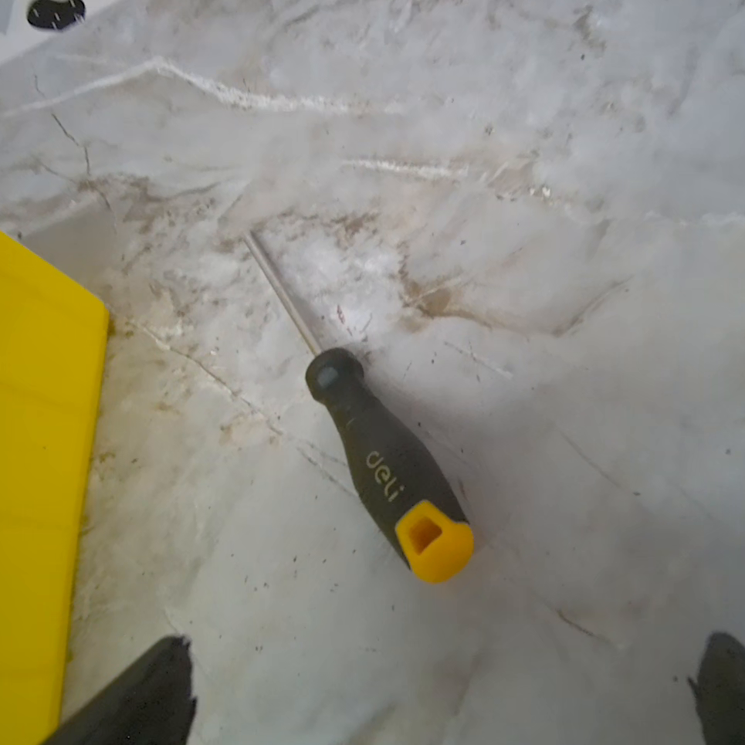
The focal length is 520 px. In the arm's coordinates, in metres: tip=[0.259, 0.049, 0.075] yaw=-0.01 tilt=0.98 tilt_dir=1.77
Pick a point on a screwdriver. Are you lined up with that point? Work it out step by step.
Screwdriver: at (408, 497)
Going straight down, the gripper lands at: (507, 659)
Gap right in the image ~ -0.021 m
Gap up in the image ~ 0.039 m
Image right, in the arm's axes = (cos(yaw), sin(yaw)) = (cos(-0.01), sin(-0.01)) = (1.000, -0.010)
Image up, in the arm's axes = (-sin(yaw), cos(yaw)) = (0.010, 1.000)
Move = gap right * image right + gap up * image up = -0.021 * (1.000, -0.010) + 0.039 * (0.010, 1.000) = (-0.021, 0.039) m
Target = tip + move = (0.259, 0.049) + (-0.021, 0.039) = (0.238, 0.088) m
Distance to move = sqrt((-0.021)**2 + 0.039**2) = 0.044 m
Lined up (within 0.02 m)? 0.044 >= 0.02, so no
